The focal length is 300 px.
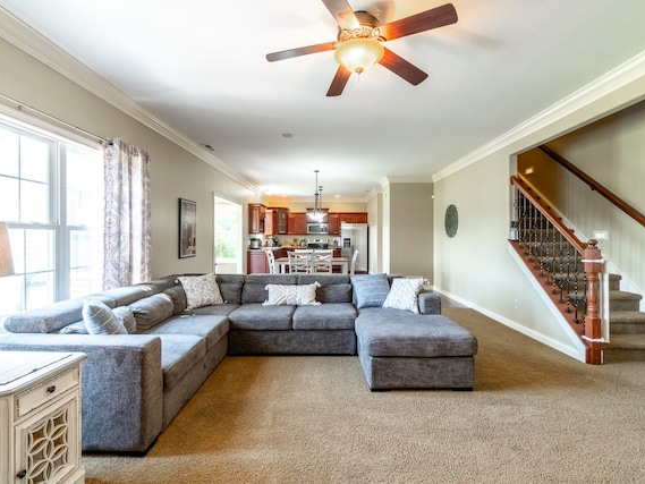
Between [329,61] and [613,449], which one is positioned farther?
[329,61]

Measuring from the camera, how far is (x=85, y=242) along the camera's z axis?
2876 mm

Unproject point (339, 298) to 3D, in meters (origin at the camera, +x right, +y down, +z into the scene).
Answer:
(0.21, 0.71, 3.83)

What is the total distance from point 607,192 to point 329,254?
15.8ft

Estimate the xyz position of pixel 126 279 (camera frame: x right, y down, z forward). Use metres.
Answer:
(-1.98, 0.38, 3.08)

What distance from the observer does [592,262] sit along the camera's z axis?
3.01 m

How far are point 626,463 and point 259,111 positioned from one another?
4.02 meters

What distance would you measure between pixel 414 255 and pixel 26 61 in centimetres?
662

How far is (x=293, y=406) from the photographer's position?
227 centimetres

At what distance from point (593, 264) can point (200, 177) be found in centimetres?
534

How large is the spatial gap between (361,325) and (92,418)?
2055 mm

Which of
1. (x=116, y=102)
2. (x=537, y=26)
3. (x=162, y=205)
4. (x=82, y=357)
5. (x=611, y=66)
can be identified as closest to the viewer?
(x=82, y=357)

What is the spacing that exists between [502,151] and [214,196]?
16.0 feet

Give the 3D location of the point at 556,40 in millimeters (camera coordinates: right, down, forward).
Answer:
(1683, -1454, 2196)

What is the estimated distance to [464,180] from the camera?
5622mm

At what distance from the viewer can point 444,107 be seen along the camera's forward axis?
334 centimetres

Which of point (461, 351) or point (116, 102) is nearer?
point (461, 351)

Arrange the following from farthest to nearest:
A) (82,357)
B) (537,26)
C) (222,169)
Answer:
(222,169)
(537,26)
(82,357)

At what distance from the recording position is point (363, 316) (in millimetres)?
3144

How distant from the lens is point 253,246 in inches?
335

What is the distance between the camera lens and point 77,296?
2.79 metres

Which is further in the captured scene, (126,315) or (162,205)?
(162,205)

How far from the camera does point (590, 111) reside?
9.92 feet
